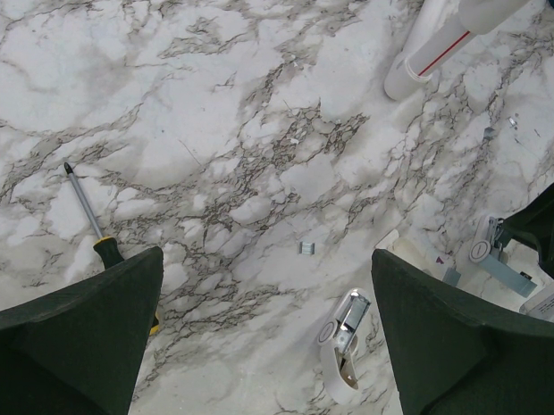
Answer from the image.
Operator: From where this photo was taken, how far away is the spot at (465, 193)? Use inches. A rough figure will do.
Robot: 15
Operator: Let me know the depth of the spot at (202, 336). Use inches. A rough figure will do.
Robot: 12
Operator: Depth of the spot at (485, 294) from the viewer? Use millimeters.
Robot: 369
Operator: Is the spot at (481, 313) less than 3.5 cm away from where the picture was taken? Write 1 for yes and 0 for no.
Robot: 0
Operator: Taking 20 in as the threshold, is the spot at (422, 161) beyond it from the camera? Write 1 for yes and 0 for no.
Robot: 0
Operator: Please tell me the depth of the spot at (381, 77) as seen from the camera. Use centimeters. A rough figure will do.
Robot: 40
